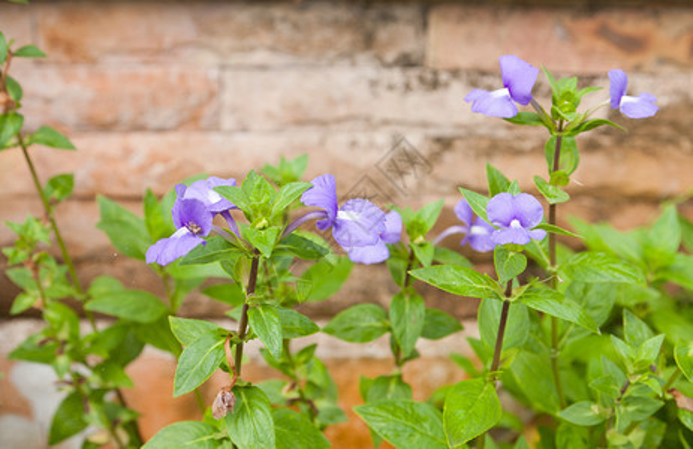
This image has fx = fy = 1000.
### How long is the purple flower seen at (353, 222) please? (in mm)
About 58 mm.

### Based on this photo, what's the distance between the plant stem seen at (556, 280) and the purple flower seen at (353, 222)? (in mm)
My estimate is 161 mm.

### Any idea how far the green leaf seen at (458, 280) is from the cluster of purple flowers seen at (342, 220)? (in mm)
I get 79 mm.

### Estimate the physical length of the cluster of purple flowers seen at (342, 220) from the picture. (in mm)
Looks like 130 mm.

